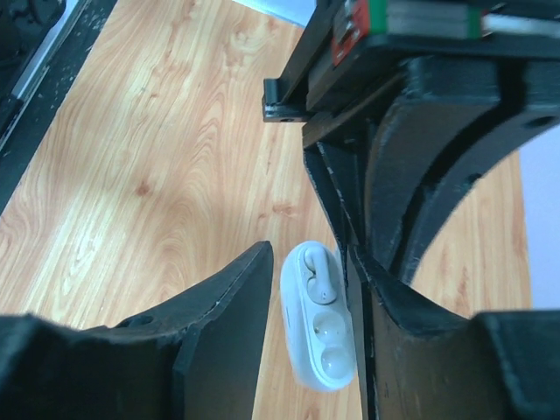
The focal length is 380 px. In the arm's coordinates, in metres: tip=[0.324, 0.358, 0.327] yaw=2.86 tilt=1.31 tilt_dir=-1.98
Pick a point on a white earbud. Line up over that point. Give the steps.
White earbud: at (320, 290)
Spot straight below the gripper: (290, 267)
Gap right in the image: about 0.013 m
Gap up in the image: about -0.011 m
Image right, in the arm's axes = (cos(yaw), sin(yaw)) = (cos(2.86), sin(2.86)) = (-0.961, 0.278)
Image up, in the arm's axes = (-sin(yaw), cos(yaw)) = (-0.278, -0.961)
Move = gap right * image right + gap up * image up = 0.013 * (-0.961, 0.278) + (-0.011) * (-0.278, -0.961) = (-0.009, 0.014) m
New position = tip + move = (0.324, 0.358) + (-0.009, 0.014) = (0.315, 0.372) m
Distance to move = sqrt((-0.009)^2 + 0.014^2) = 0.017 m
Lined up to begin with (within 0.02 m)? 0.017 < 0.02, so yes
